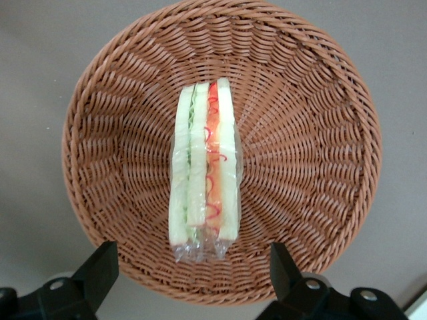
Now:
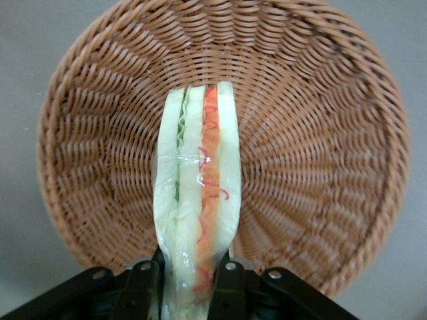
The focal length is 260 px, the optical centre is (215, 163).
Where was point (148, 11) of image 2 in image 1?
[161, 27]
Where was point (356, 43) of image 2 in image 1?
[334, 55]
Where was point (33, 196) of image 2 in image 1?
[51, 188]
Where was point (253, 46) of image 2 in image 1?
[248, 56]
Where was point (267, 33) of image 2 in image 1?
[260, 45]
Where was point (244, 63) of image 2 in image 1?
[241, 70]
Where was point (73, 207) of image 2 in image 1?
[91, 195]
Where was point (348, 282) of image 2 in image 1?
[332, 260]
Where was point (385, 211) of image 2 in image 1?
[362, 196]
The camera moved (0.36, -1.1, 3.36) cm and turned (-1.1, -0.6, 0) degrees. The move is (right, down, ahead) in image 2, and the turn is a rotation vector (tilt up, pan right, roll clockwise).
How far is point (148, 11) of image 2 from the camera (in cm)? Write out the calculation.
Match in image 1: (161, 27)
Lens distortion: small
Corrected for the turn = (161, 27) rotated by (1.1, 0.6, 0) degrees = (163, 21)
Parallax in x = 163 - 148 = 15 px
Pixels from centre = 163 - 215 = -52 px
Depth = (focal length × move right - pixels from centre × move ahead) / parallax = (260 × 0.36 - (-52) × 3.36) / 15 = (93.6 - (-174.72)) / 15 = 268.32 / 15 = 17.9 cm
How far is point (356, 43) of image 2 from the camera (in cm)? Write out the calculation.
Match in image 1: (334, 55)
Lens distortion: small
Corrected for the turn = (334, 55) rotated by (1.1, 0.6, 0) degrees = (338, 49)
Parallax in x = 338 - 356 = -18 px
Pixels from centre = 338 - 215 = 123 px
Depth = (focal length × move right - pixels from centre × move ahead) / parallax = (260 × 0.36 - 123 × 3.36) / (-18) = (93.6 - 413.28) / (-18) = -319.68 / (-18) = 17.8 cm
